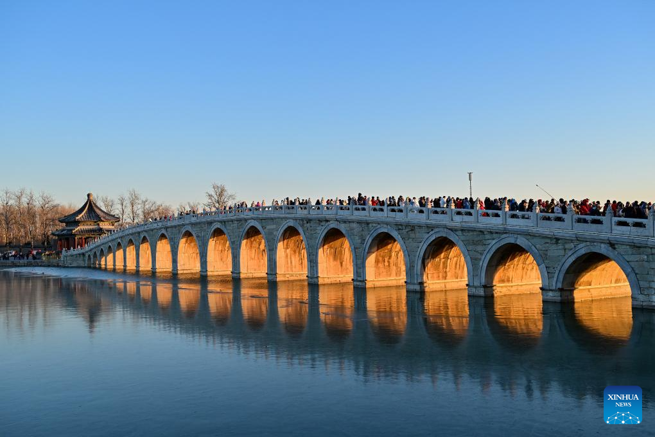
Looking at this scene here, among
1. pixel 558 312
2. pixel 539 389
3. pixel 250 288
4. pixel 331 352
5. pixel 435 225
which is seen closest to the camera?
pixel 539 389

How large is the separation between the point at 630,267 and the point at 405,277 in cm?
1354

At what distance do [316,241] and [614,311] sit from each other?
681 inches

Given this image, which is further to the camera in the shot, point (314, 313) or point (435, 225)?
point (435, 225)

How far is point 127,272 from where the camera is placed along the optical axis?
57.8 meters

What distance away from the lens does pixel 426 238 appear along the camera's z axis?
27.4 m

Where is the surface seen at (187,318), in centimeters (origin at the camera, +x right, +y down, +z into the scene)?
(-509, 364, 2208)

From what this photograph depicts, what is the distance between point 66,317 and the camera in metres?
23.2

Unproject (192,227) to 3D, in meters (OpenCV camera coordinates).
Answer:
(-11.17, 0.72, 50.12)

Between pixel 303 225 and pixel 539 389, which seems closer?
pixel 539 389

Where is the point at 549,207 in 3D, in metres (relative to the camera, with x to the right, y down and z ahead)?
(8.86, -0.45, 24.22)

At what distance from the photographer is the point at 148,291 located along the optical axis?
3488 centimetres

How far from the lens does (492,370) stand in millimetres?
12703

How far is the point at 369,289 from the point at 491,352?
16.6 m

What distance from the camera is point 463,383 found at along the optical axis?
11.6 metres

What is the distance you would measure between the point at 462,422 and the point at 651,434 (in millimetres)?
2661

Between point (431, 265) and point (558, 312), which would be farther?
point (431, 265)

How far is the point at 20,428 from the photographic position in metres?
9.44

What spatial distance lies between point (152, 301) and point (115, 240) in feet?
142

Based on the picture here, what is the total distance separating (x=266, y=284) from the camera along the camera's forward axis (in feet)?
122

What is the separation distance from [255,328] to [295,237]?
64.2 feet

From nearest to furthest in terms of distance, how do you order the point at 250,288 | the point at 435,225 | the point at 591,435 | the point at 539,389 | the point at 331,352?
1. the point at 591,435
2. the point at 539,389
3. the point at 331,352
4. the point at 435,225
5. the point at 250,288

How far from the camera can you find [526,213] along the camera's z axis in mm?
23062
